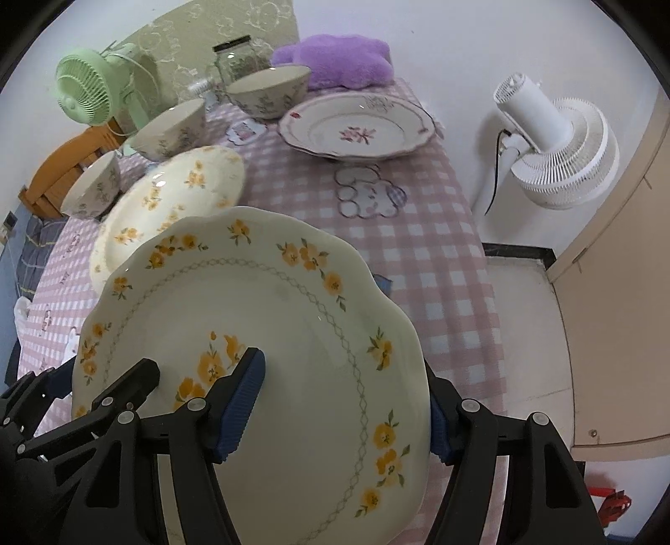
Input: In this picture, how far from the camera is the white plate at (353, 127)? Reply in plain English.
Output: Relative to the camera, the white plate at (353, 127) sits at a depth of 280 mm.
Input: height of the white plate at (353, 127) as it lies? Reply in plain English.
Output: In this pose, the height of the white plate at (353, 127) is 31 mm.
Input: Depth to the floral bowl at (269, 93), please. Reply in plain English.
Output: The depth at the floral bowl at (269, 93) is 253 mm.
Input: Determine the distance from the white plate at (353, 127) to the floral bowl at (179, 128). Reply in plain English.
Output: A string stretched from the white plate at (353, 127) to the floral bowl at (179, 128) would measure 223 mm.
